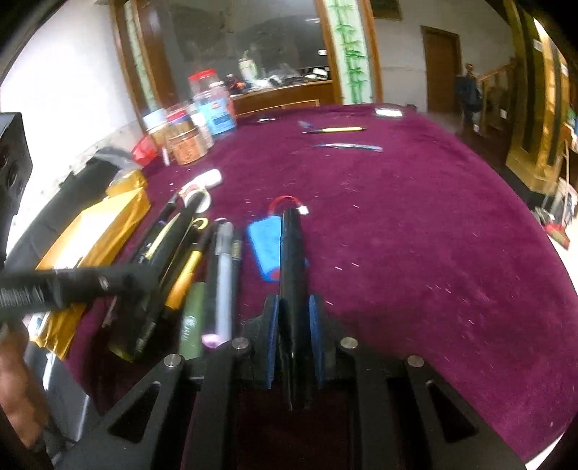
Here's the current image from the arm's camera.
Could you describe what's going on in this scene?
A dark gripper reaches over a long table with a patterned purple cover, with a slim dark object upright between its jaws. Pens, markers and other small items are gathered on the left side, with containers further back. Behind the table are a large mirror or window, a doorway and some wooden furniture.

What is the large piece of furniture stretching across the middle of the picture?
A table with a dark purple cover

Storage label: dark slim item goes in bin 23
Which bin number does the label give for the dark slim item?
The label says it goes in bin 23.

The point at column 344, row 246 is how far from the camera, in centimeters? Number only.
19.7

Tell me the distance between the camera and the black pen near column 292, row 260. (in centimeters) Number only.
14.5

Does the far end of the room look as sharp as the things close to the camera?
No, the far end of the room looks softer and less detailed than the nearer things.

